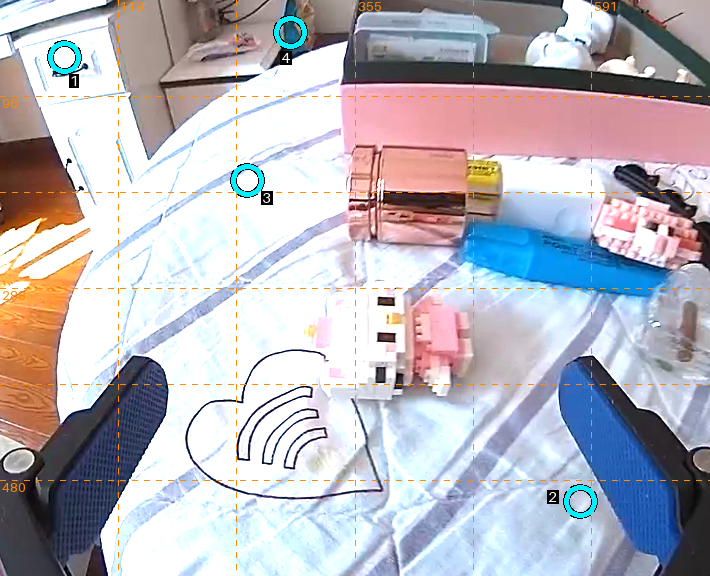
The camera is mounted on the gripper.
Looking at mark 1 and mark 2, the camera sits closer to mark 2.
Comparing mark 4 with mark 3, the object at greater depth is mark 4.
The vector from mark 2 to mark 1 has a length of 1183 millimetres.
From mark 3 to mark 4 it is 1085 millimetres.
